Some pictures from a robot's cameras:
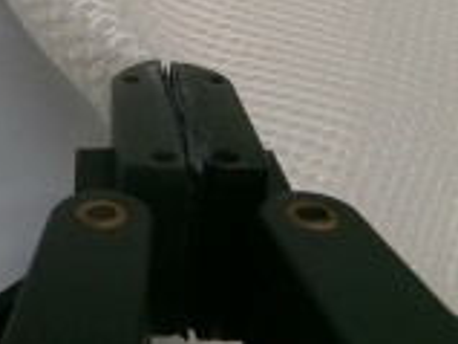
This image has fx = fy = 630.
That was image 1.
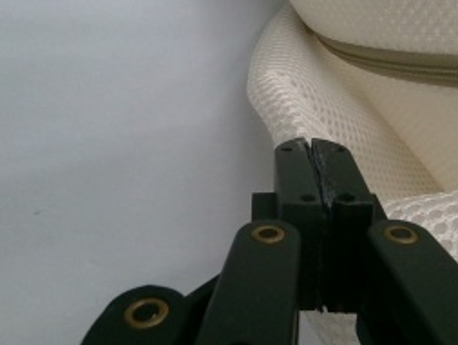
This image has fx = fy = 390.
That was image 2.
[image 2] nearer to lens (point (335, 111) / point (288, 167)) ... point (288, 167)
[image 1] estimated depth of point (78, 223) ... 2.8 inches
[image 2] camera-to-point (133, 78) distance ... 6.9 inches
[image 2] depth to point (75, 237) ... 5.5 inches
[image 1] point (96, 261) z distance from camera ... 2.6 inches
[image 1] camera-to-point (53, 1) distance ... 4.8 inches
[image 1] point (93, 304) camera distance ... 2.4 inches
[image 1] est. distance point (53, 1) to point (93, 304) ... 3.2 inches
